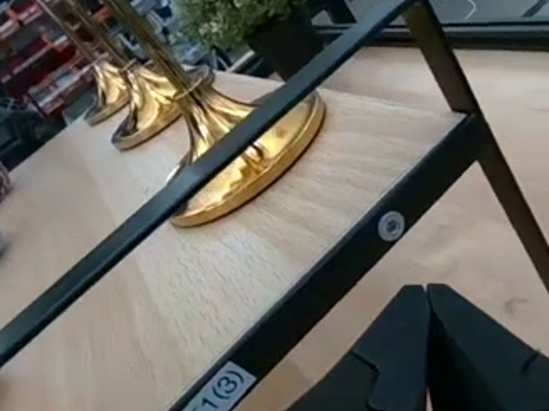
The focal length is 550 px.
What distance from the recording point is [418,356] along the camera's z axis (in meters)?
0.07

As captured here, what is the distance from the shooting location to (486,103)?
314mm

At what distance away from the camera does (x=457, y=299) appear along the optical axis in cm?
9.2

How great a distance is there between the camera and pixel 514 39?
1.106 feet

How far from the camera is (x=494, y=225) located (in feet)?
0.80

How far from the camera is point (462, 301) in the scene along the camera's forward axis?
0.297ft

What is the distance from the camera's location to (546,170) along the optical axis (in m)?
0.25

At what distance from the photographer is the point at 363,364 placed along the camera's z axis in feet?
0.23
